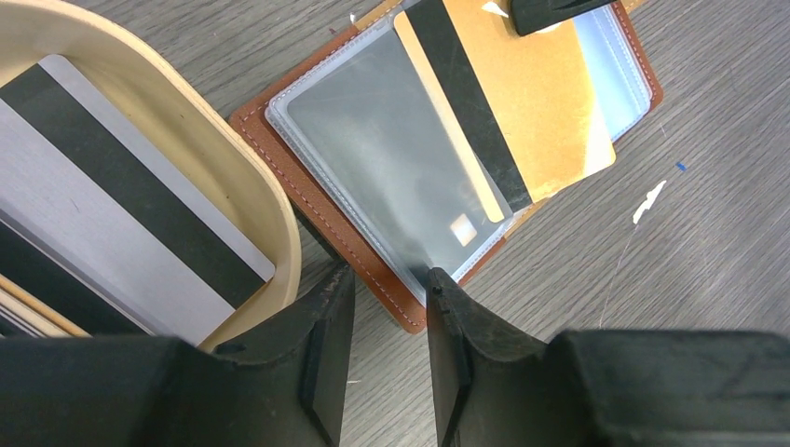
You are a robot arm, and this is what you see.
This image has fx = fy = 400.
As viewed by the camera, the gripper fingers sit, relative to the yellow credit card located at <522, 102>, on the left.
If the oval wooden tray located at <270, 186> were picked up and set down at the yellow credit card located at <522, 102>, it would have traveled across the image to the right.
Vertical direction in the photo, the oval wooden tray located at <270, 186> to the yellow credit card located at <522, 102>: up.
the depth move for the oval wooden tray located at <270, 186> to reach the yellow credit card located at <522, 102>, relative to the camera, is farther
